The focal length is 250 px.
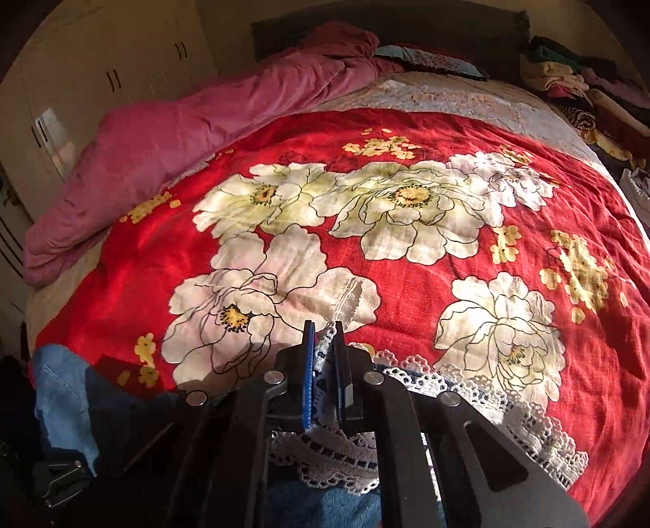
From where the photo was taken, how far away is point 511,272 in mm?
154

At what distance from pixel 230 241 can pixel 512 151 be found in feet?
1.350

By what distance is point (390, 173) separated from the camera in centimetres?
25.8

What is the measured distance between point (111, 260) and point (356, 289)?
341 mm

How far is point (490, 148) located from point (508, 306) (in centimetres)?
28.0

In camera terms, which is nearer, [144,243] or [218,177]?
[144,243]

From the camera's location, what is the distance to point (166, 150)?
1.182 ft

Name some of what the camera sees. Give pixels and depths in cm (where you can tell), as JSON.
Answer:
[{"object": "pink quilt", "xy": [183, 153], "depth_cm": 39.3}, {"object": "red floral blanket", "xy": [406, 251], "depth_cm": 18.1}, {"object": "white lace-trimmed hem", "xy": [337, 454]}]

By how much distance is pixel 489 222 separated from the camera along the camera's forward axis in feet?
0.608

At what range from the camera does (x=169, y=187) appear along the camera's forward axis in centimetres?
39.5

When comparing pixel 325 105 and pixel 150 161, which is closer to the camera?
pixel 150 161

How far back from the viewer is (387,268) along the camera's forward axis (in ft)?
0.574

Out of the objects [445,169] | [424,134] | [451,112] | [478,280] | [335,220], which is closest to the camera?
[478,280]

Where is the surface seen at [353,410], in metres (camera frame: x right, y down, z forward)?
(0.010, 0.045, 0.069)

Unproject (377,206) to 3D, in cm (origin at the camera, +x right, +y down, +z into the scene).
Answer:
(5.0, -5.5, 22.0)

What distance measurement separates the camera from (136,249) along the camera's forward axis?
0.263 meters

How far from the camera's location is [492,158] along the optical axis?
10.27 inches

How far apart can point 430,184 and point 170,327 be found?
28.2 cm
